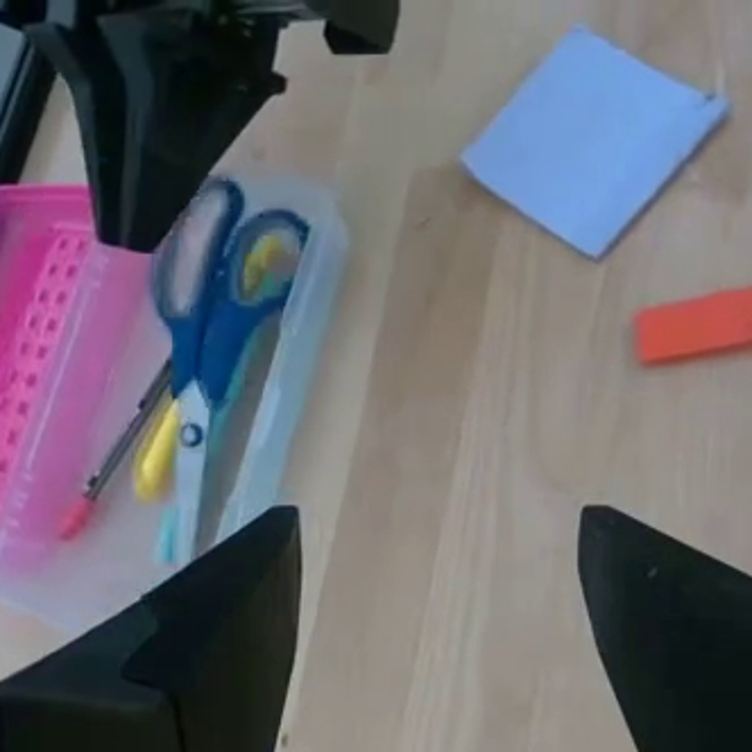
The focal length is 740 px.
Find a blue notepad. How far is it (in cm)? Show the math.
Position in the image: (601, 127)
Edge pixels: (525, 214), (651, 69)
Size in the image = √((651 − 525)² + (214 − 69)²) = 192 px
True size ≈ 7.6 cm
Distance from the camera = focal length × true size ÷ size in the image = 740 × 7.6 ÷ 192 = 29.3 cm
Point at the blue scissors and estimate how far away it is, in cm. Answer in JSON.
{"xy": [227, 259], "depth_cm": 33.9}
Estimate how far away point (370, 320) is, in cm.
32.8
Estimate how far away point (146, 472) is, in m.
0.344
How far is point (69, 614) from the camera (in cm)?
32.4
